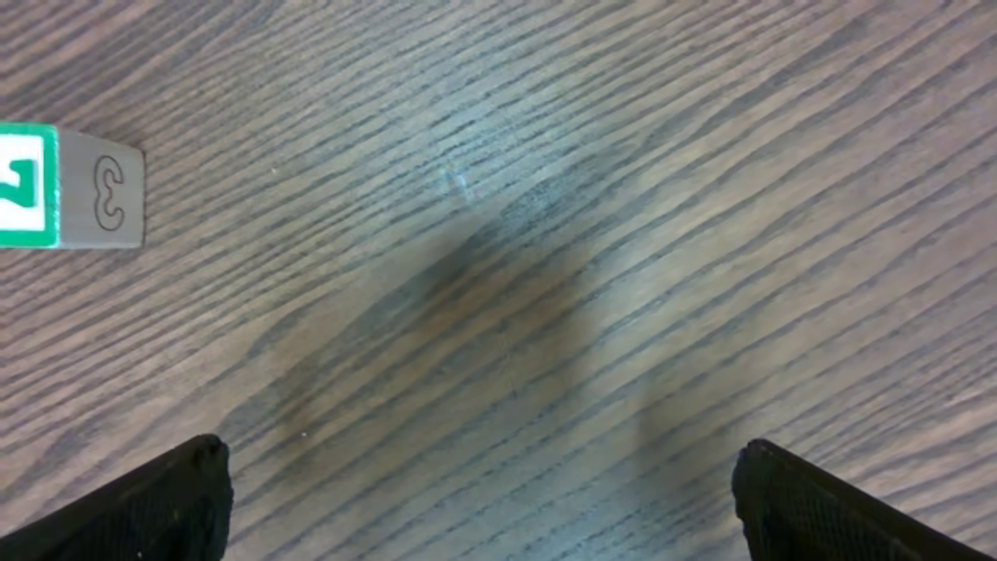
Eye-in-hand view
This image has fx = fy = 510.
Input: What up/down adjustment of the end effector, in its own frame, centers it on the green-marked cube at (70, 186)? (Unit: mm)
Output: Up: 40 mm
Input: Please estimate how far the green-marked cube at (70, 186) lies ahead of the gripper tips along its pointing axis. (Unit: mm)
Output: Approx. 50 mm
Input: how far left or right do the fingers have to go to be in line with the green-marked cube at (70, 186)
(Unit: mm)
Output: Left: 106 mm
